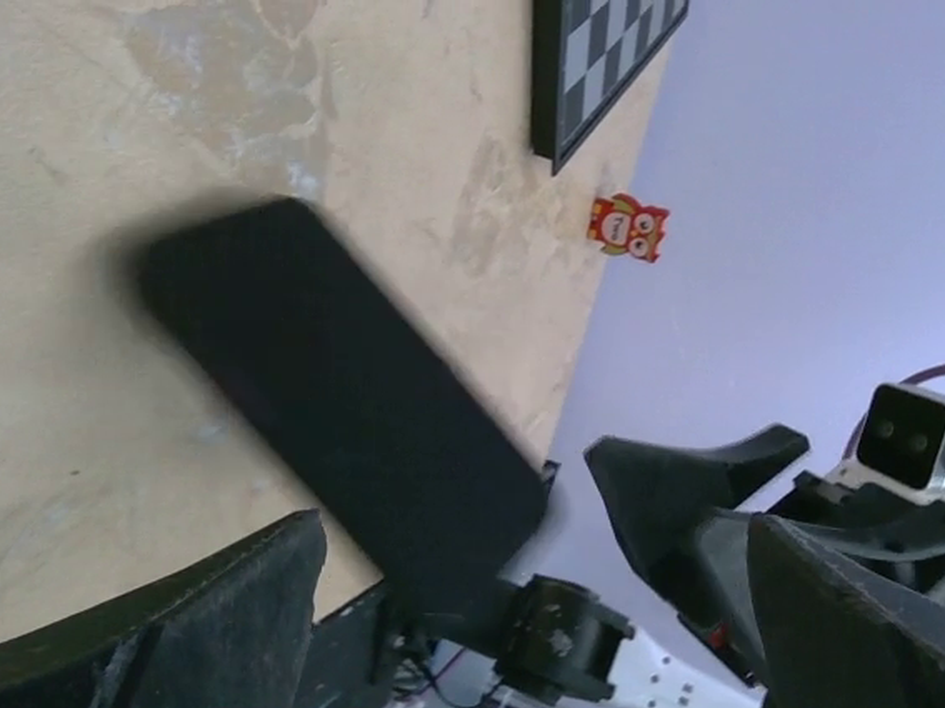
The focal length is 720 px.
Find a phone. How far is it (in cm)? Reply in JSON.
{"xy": [259, 292], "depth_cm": 23.3}
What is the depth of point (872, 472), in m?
0.334
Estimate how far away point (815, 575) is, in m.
0.105
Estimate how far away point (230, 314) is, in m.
0.226
